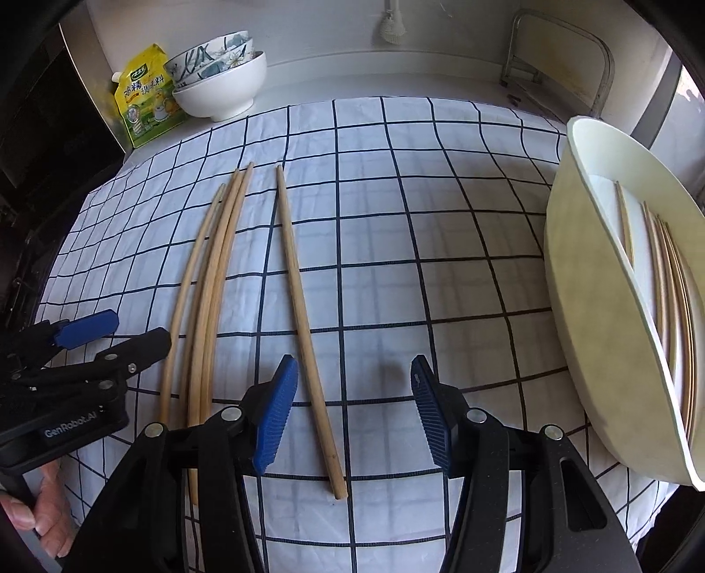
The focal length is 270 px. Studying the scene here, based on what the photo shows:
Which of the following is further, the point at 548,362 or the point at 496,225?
the point at 496,225

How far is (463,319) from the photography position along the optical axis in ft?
0.464

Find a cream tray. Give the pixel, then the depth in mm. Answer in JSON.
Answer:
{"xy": [586, 309], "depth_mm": 88}

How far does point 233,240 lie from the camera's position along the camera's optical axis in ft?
0.579

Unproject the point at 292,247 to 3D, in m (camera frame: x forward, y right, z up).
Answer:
(0.167, -0.039, 0.034)

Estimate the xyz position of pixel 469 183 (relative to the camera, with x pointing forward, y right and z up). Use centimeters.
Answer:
(18.6, 9.1, 9.2)

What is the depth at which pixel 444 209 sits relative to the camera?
0.175 m

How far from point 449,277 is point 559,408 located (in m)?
0.104

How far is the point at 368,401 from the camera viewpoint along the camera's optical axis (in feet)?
0.419

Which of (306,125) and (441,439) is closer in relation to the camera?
(441,439)

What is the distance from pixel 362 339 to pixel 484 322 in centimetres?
6.9

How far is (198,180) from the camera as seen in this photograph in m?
0.218

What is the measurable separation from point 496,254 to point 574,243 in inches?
2.51

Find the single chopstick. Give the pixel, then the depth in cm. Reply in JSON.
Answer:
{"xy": [300, 309], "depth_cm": 14.9}

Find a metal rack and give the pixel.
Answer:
(608, 65)

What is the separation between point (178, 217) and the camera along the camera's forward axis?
0.197 meters

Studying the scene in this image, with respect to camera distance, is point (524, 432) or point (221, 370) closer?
point (524, 432)

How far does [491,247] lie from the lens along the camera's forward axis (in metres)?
0.159

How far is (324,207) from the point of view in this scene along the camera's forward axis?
0.601 ft

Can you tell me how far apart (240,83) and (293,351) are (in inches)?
12.63
